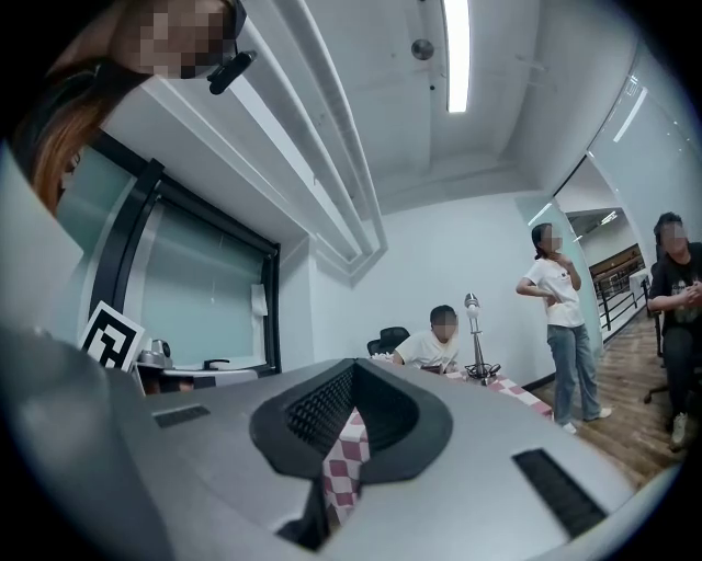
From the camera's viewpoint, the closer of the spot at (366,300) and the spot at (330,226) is the spot at (330,226).
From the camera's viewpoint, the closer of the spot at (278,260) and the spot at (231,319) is the spot at (231,319).
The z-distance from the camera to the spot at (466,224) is 5.9 ft.
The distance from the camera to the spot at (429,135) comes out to 5.4 ft.
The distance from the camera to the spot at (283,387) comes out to 0.2 ft.
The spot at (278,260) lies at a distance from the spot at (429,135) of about 7.8 ft.
